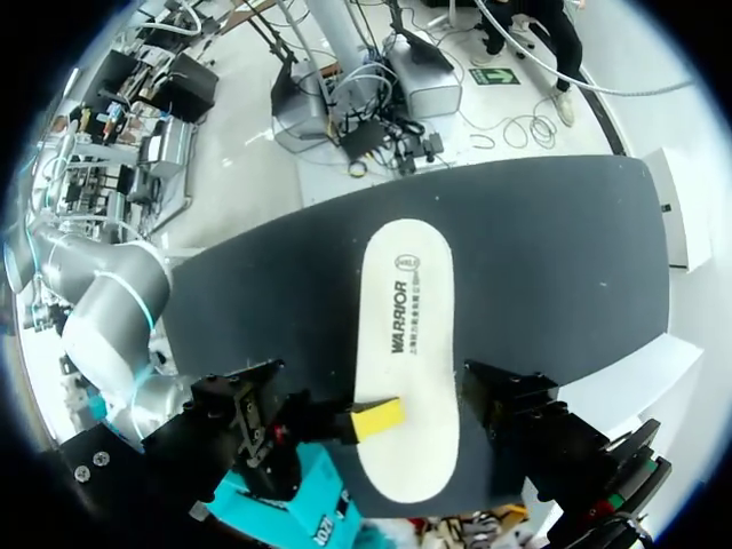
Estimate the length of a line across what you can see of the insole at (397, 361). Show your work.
True size ≈ 6.9 cm
Edge pixels: (357, 363), (452, 359)
Size in the image = sqrt((452 - 357)^2 + (363 - 359)^2) = 95 px
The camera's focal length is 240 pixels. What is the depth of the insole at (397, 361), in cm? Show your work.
Distance from the camera = focal length * true size / size in the image = 240 * 6.9 / 95 = 17.4 cm
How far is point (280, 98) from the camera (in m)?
0.697
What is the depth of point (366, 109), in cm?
87.3
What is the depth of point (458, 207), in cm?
29.4
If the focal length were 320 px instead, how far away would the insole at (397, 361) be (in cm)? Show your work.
Distance from the camera = focal length * true size / size in the image = 320 * 6.9 / 95 = 23.2 cm
